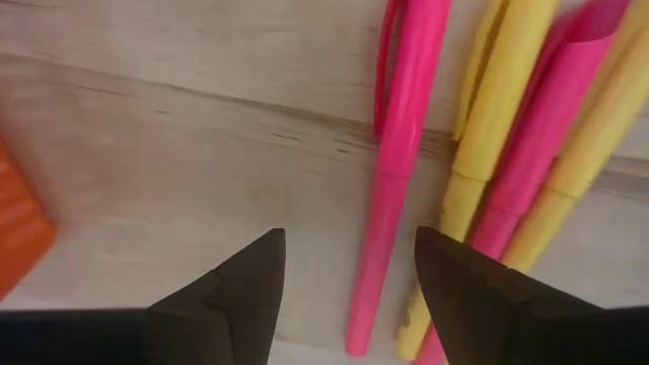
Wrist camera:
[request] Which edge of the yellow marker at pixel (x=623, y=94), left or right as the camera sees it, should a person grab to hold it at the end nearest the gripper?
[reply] left
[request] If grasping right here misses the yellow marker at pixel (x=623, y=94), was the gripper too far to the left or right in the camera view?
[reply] left
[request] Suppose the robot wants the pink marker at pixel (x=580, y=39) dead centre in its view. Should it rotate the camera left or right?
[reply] right
